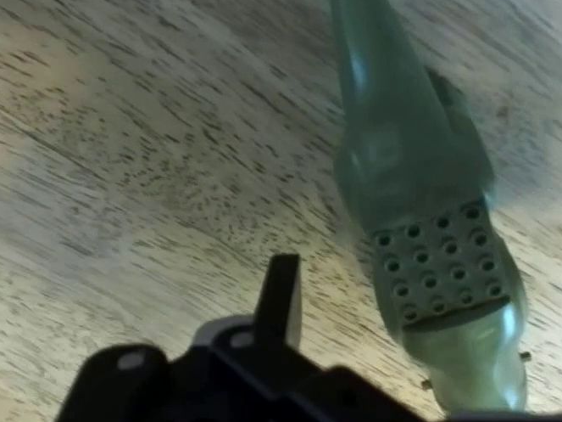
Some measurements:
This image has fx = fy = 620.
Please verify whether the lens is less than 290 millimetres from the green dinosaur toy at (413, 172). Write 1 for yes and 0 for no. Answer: 1
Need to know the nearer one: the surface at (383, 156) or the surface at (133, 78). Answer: the surface at (383, 156)
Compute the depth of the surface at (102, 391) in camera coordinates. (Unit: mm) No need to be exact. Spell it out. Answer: one hundred four millimetres
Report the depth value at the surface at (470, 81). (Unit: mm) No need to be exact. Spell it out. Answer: one hundred ninety-two millimetres
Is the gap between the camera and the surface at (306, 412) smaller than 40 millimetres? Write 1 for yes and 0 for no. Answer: 0
